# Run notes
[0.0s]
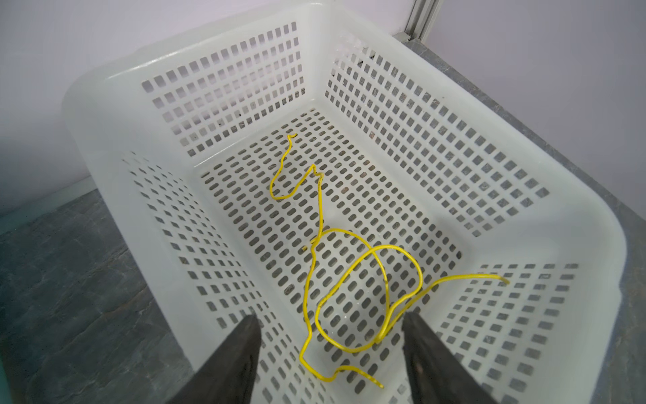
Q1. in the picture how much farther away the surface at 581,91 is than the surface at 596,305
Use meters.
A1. around 0.195 m

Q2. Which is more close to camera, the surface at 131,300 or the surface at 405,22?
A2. the surface at 131,300

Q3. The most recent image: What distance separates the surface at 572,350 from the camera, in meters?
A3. around 0.123 m

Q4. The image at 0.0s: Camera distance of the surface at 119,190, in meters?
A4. around 0.135 m

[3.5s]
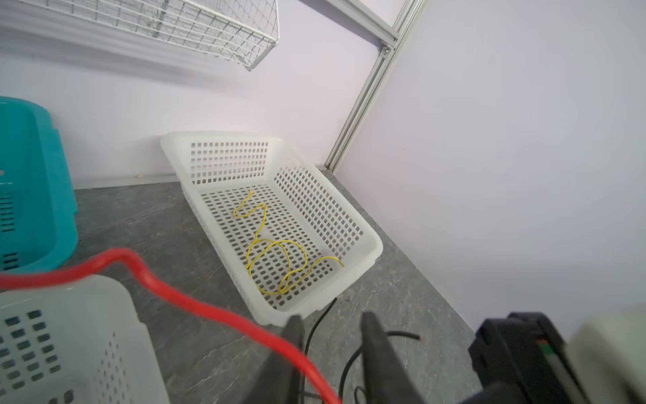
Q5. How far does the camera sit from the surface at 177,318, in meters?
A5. around 0.289 m

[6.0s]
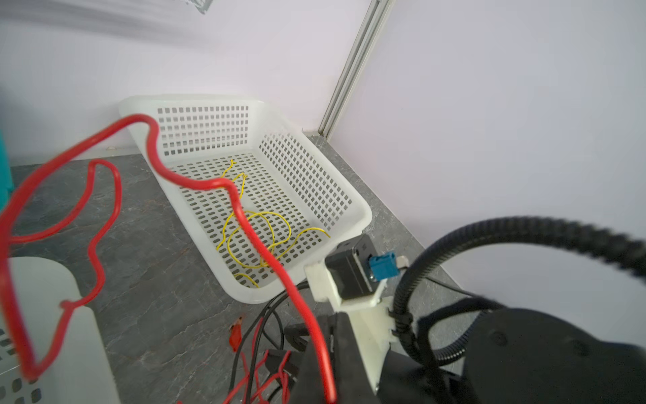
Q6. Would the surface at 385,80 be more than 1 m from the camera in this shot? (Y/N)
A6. N

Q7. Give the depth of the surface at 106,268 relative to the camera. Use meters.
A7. around 0.278 m

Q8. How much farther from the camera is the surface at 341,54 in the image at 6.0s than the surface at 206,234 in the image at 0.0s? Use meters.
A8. 0.418 m

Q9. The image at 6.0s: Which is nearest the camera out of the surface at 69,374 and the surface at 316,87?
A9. the surface at 69,374

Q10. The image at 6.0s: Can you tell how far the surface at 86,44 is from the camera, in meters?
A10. around 0.308 m

